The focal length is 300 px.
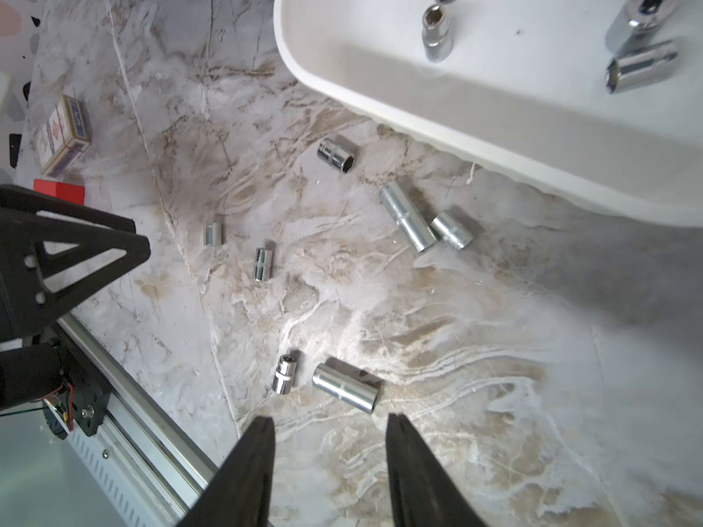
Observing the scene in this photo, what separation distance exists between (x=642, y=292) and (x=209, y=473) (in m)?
0.358

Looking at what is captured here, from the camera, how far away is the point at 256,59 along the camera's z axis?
25.4cm

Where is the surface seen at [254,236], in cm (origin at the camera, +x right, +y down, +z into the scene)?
(-8.7, -2.3, 25.6)

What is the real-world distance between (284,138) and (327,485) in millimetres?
264

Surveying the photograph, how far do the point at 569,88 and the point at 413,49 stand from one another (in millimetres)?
95

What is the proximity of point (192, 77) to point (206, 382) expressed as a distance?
28.2 centimetres

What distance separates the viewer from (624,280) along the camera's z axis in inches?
6.60

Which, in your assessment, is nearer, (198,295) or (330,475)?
(330,475)

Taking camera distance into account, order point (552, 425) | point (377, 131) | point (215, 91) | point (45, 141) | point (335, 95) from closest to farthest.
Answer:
point (335, 95) < point (552, 425) < point (377, 131) < point (215, 91) < point (45, 141)

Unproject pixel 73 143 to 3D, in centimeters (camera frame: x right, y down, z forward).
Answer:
(-34.1, -13.7, 33.7)

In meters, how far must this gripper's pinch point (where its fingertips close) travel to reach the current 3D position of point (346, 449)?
0.155

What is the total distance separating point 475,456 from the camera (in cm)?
19.5

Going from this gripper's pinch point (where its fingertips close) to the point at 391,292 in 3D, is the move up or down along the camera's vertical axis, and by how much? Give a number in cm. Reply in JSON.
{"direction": "up", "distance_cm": 3.1}

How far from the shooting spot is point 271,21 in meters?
0.247

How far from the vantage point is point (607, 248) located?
17.0 centimetres

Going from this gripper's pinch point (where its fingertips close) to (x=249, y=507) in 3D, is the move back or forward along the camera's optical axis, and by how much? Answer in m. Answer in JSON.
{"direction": "back", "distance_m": 0.025}

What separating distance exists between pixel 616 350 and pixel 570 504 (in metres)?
0.086

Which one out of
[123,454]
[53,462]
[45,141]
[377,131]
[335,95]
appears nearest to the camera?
[335,95]

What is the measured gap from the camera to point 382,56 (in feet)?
0.688

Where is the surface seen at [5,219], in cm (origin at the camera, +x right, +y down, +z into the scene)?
(-18.1, -2.1, 14.1)

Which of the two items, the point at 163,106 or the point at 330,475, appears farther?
the point at 163,106

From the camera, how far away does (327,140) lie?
8.49 inches

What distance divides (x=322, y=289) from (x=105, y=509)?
0.393 metres

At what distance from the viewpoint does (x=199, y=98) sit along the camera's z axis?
0.915 feet

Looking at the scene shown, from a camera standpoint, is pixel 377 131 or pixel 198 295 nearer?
pixel 377 131

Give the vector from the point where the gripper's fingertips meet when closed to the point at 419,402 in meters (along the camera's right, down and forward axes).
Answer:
(0.052, 0.038, 0.111)

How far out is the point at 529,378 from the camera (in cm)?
18.4
